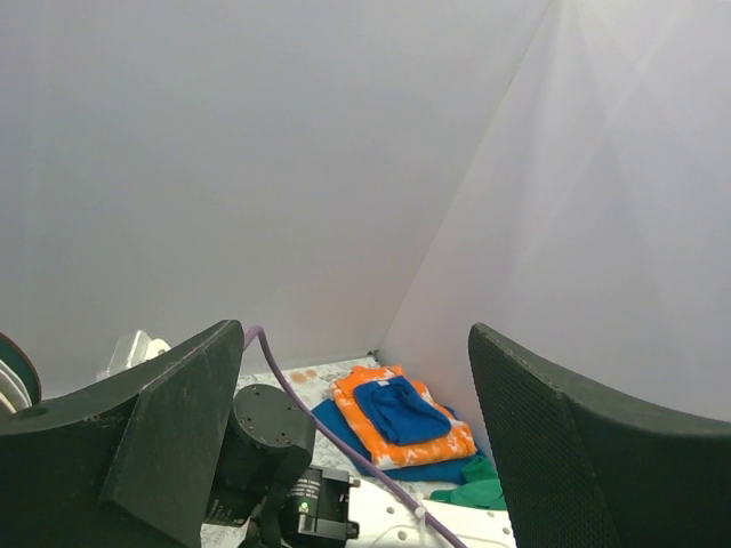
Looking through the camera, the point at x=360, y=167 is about 87.8 cm away.
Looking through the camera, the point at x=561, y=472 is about 8.1 cm away.
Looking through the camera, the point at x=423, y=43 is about 79.7 cm away.
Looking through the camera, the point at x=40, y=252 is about 65.1 cm away.
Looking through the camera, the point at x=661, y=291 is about 73.8 cm away.
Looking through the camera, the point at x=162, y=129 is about 64.3 cm away.
